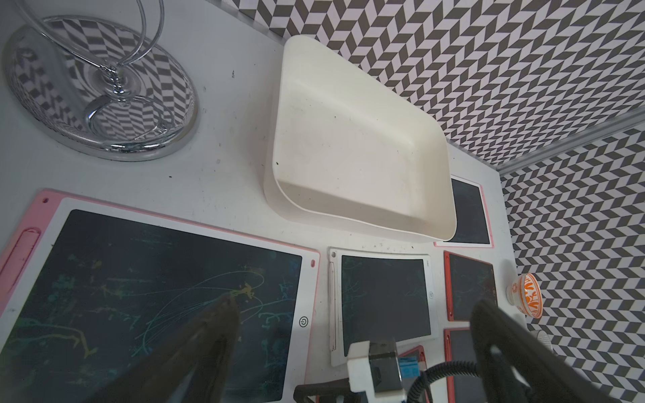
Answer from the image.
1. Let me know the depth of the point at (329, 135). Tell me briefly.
From the lens, the point at (329, 135) is about 17.2 in away.
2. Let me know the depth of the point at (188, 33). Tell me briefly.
From the lens, the point at (188, 33) is about 13.9 in away.
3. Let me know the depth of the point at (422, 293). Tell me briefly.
From the lens, the point at (422, 293) is about 18.9 in away.
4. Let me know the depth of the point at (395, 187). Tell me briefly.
From the lens, the point at (395, 187) is about 20.0 in away.
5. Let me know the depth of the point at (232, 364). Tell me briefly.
From the lens, the point at (232, 364) is about 10.6 in away.
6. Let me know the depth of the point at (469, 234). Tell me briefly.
From the lens, the point at (469, 234) is about 25.1 in away.
